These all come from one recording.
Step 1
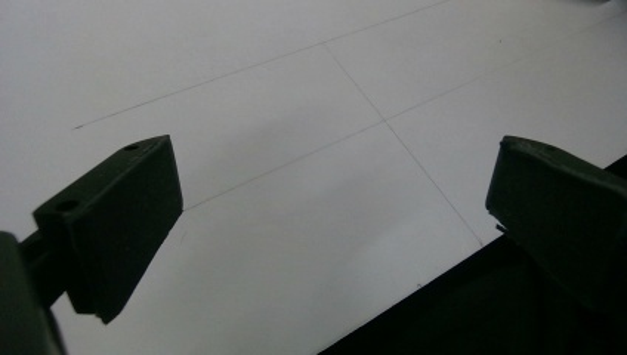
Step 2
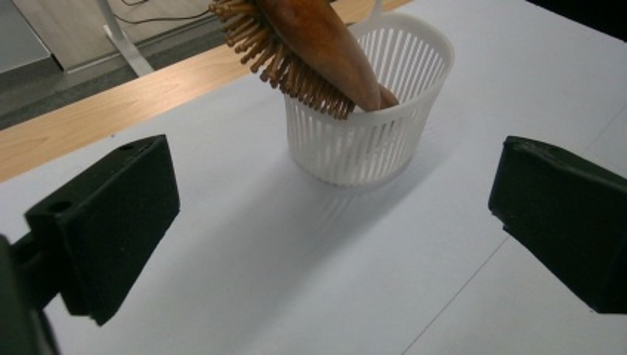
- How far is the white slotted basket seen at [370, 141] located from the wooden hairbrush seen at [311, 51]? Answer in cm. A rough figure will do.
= 11
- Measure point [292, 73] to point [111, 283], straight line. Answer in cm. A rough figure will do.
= 10
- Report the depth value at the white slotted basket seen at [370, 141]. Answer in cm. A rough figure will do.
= 23
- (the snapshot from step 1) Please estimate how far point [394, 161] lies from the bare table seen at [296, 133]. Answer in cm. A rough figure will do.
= 7
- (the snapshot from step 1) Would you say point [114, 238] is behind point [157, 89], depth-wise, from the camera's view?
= No
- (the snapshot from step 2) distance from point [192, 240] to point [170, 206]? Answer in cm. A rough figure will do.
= 17
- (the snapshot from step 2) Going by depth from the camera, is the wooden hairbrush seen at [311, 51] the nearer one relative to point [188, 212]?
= Yes
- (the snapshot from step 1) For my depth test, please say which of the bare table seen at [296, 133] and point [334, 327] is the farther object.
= bare table seen at [296, 133]
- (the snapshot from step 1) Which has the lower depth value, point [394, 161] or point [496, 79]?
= point [394, 161]
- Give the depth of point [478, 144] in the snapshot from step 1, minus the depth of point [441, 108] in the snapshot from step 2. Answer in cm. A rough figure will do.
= -11
